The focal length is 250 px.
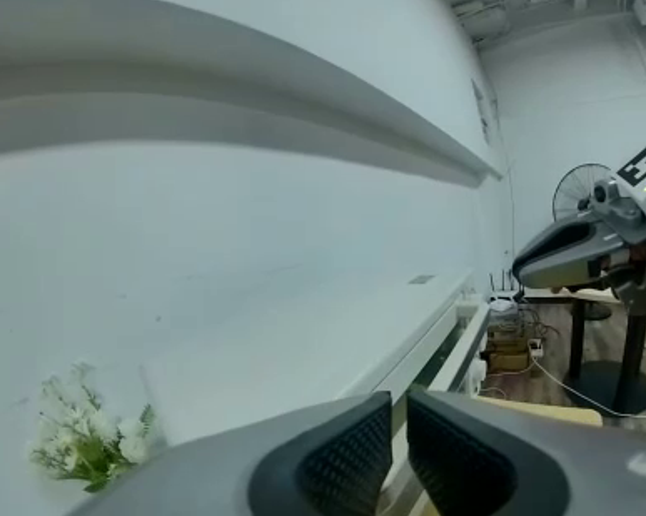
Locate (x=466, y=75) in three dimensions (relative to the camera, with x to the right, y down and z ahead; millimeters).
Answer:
(949, -1357, 1409)

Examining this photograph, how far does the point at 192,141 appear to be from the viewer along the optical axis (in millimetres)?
469

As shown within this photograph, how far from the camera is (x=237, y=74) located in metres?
0.495

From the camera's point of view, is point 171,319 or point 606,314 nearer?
point 171,319

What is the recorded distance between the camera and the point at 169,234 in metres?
0.439

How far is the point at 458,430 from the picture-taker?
0.204 feet

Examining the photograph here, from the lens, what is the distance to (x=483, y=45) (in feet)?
6.550

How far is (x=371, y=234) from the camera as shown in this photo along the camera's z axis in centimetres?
81.3

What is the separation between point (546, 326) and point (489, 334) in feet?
2.582

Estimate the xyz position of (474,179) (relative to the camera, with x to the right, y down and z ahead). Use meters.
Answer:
(1.202, -0.668, 1.760)

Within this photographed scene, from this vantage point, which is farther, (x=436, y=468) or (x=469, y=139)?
(x=469, y=139)

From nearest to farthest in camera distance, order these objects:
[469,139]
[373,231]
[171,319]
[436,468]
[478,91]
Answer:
[436,468]
[171,319]
[373,231]
[469,139]
[478,91]

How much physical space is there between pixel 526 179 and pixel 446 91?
67.28 inches

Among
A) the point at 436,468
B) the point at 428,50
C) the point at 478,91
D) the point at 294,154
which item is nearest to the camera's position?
the point at 436,468

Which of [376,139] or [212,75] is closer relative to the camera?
[212,75]

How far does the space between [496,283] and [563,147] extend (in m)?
1.560

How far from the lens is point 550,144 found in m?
1.727

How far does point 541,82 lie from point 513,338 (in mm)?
2583

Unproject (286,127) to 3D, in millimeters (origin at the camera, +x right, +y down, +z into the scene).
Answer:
(-102, -325, 615)

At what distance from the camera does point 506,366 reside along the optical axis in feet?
4.287

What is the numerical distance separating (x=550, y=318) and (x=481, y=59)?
2934 millimetres

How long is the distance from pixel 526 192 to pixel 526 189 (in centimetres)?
3.6

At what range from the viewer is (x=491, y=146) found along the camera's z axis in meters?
1.807
